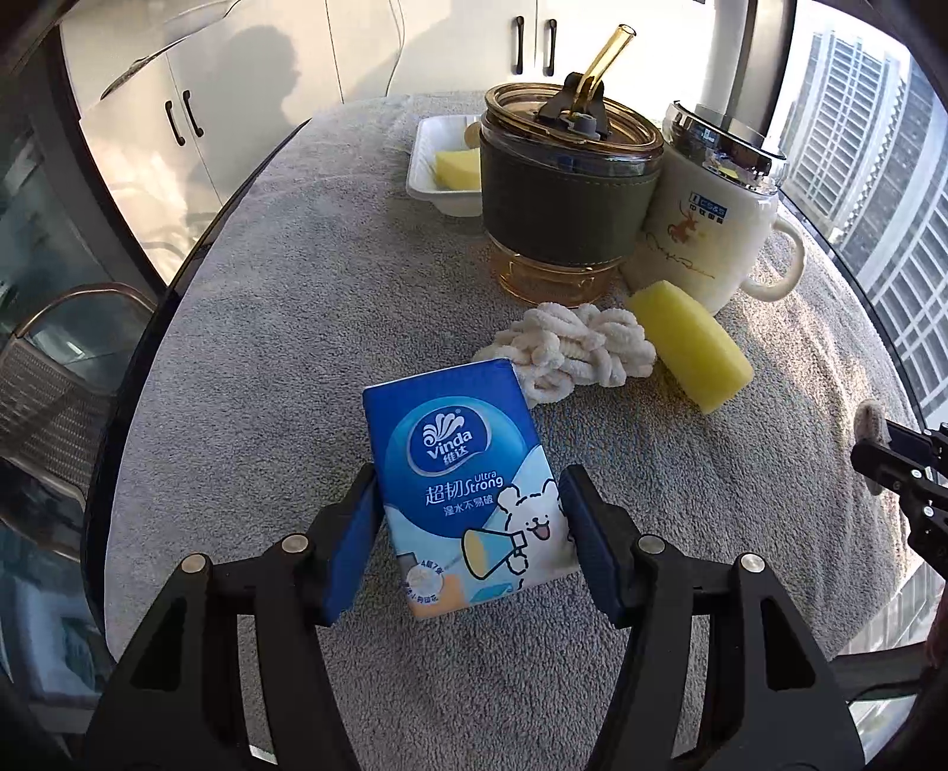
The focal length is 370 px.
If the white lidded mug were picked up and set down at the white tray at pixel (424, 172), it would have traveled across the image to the left.
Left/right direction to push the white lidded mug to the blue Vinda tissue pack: left.
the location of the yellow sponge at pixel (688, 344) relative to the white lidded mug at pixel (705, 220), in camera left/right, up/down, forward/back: 2.1 centimeters to the left, 6.4 centimeters down and 0.1 centimeters back
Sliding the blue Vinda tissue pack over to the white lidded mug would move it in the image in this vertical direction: up.
